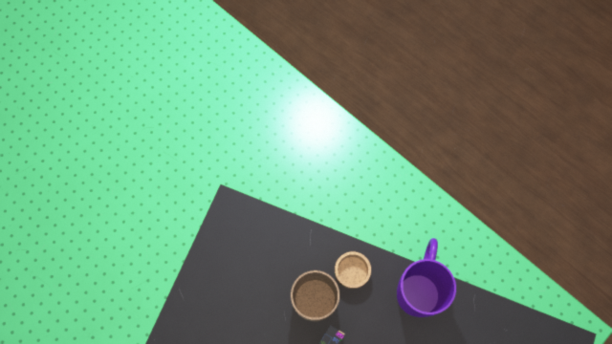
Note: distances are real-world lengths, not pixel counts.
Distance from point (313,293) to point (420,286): 15 centimetres
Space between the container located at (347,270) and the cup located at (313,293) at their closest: 1 centimetre
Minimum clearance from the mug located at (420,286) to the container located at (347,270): 4 centimetres
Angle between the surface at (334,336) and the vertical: 90°
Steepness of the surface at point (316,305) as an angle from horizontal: 0°
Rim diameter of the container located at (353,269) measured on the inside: 4 centimetres
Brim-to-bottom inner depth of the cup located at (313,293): 5 centimetres
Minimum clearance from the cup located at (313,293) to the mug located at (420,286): 8 centimetres
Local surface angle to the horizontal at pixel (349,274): 0°
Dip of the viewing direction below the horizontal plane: 72°
